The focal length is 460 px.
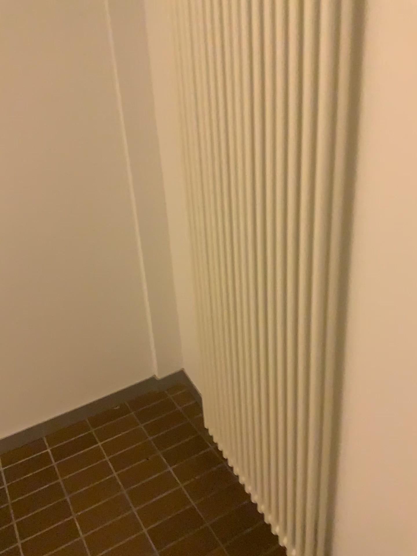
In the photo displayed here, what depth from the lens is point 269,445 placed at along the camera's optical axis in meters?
1.38

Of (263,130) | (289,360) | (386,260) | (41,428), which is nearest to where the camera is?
(386,260)

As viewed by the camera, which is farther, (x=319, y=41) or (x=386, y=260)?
(x=386, y=260)

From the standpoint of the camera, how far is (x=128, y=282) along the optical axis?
85.7 inches

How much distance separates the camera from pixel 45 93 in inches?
68.3

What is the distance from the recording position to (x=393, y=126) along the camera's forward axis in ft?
2.60

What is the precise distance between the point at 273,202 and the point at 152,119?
109cm

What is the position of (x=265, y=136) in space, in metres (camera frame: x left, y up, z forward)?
(-0.13, 0.30, 1.02)

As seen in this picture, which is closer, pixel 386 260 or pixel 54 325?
pixel 386 260

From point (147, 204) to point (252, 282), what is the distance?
100 cm

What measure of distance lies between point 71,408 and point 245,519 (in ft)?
3.28

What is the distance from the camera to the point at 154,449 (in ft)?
6.74

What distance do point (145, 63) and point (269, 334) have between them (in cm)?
123

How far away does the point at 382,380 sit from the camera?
978 millimetres

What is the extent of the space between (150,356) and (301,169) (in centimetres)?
166

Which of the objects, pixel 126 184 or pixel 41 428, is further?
pixel 41 428

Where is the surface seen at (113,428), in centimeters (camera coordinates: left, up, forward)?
(45, -74, 219)

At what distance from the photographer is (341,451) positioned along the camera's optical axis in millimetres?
1174

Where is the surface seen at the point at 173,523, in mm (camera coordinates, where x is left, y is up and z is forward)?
(125, -930, 1713)

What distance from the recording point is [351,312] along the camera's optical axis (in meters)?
1.02

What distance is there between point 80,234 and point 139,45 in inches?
31.3

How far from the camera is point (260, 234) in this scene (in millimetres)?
1145

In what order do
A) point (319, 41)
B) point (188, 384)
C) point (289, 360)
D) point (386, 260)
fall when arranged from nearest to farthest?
point (319, 41) → point (386, 260) → point (289, 360) → point (188, 384)
